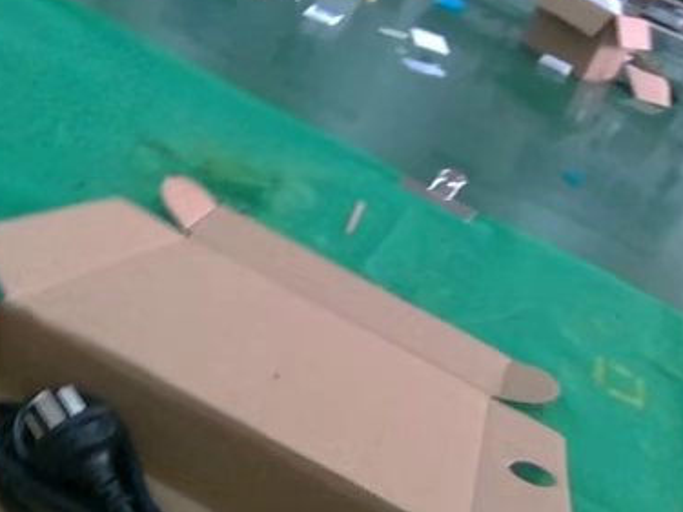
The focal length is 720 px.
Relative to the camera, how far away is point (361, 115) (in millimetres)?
2761

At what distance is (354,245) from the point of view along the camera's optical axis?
55.3 centimetres

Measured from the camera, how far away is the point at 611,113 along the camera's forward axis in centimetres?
391.3

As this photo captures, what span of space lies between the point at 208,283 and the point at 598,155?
3201 millimetres

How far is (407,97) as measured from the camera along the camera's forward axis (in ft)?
10.022

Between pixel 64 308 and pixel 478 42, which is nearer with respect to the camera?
pixel 64 308

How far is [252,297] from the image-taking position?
0.438 metres

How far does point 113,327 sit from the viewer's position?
1.127 ft

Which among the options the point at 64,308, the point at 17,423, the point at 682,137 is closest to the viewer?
the point at 17,423

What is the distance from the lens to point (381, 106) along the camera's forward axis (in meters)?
2.889

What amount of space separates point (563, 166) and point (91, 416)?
2.999m

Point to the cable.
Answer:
(75, 461)

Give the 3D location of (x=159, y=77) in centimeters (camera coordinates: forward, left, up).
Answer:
(67.5, 17.0, 16.7)

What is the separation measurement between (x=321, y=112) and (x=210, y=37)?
1.950ft

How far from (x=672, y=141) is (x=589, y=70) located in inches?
24.47

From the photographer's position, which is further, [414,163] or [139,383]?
[414,163]

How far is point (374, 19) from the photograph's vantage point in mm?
3783

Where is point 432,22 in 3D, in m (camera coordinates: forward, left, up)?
(4.071, -0.528, 1.349)
